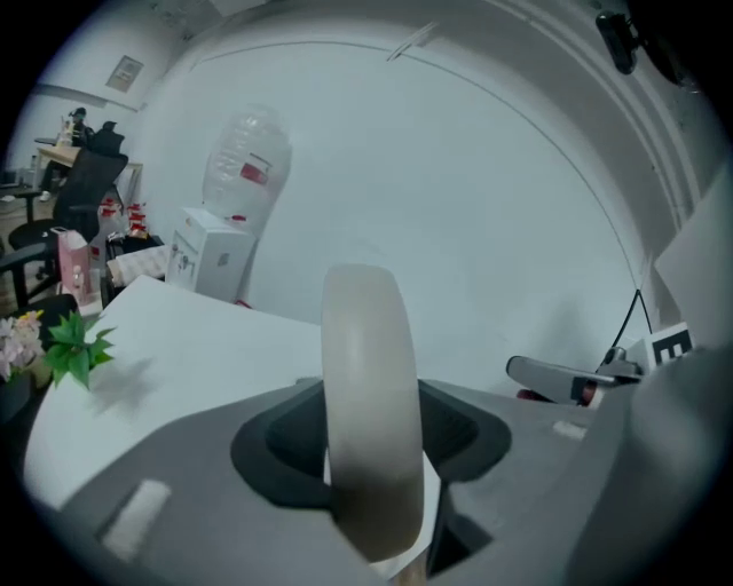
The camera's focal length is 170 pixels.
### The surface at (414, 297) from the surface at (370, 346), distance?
67.1 cm

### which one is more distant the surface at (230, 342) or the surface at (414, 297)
the surface at (414, 297)

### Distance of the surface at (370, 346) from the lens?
7.7 cm

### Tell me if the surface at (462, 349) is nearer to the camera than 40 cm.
no

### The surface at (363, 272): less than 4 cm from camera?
no

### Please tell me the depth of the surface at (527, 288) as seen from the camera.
64.5 cm

